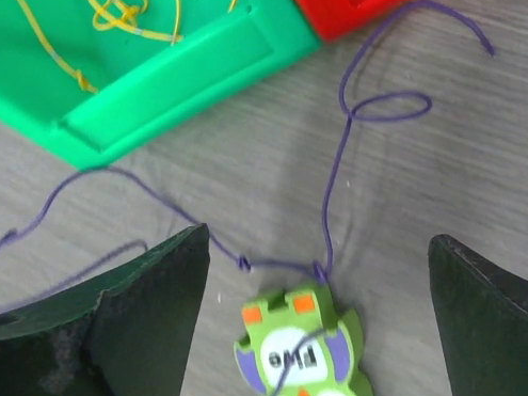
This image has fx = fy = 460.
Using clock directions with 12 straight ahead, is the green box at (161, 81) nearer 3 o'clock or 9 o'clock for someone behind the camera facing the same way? 9 o'clock
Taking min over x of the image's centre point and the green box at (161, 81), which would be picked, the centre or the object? the object
